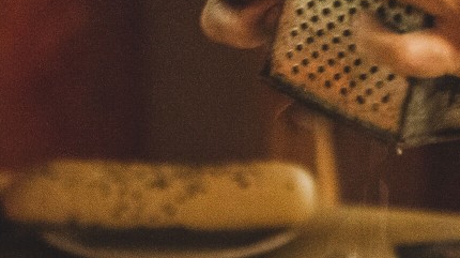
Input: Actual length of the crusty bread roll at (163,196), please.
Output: 0.219 meters
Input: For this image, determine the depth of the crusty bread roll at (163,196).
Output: 1.199 meters
